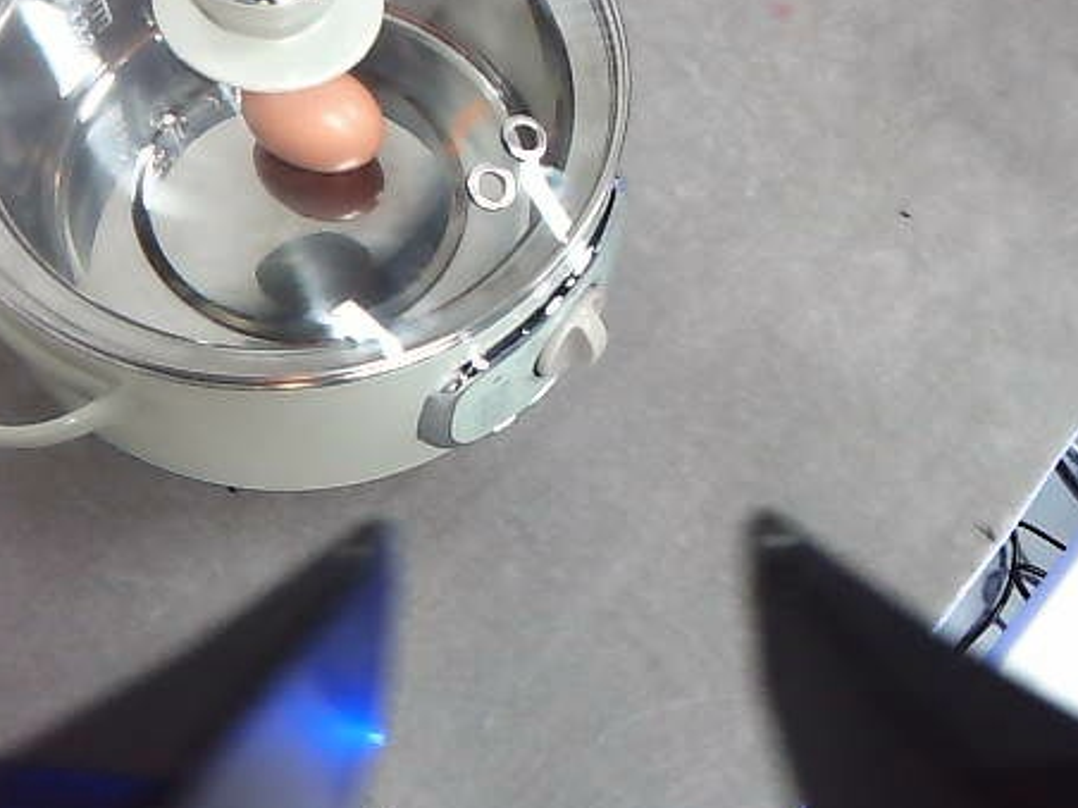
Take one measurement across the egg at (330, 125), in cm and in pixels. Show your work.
True span: about 4.7 cm
Endpoints: (257, 140), (381, 116)
Span in the image = sqrt((381 - 257)^2 + (140 - 116)^2) = 126 px
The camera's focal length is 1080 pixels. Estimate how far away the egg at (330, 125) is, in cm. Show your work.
Distance from the camera = focal length * true span / span in the image = 1080 * 4.7 / 126 = 40.3 cm
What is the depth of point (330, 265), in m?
0.465
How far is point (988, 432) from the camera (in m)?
0.504
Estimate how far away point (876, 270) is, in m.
0.530
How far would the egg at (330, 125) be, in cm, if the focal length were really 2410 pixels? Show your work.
Distance from the camera = focal length * true span / span in the image = 2410 * 4.7 / 126 = 89.9 cm
